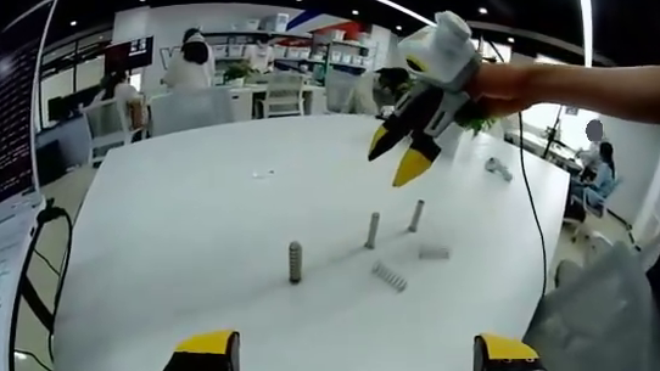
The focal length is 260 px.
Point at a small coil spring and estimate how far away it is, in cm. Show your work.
Location: (382, 271)
Opposite edges: (373, 265), (404, 287)
Size in pixels = sqrt((404 - 373)**2 + (287 - 265)**2) = 38 px
Actual size ~ 5.3 cm
Distance = focal length * actual size / size in pixels = 260 * 5.3 / 38 = 36.3 cm
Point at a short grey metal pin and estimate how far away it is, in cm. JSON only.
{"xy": [420, 204], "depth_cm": 42.5}
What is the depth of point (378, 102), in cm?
166.3
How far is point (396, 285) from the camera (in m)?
0.33
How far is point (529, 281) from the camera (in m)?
0.37
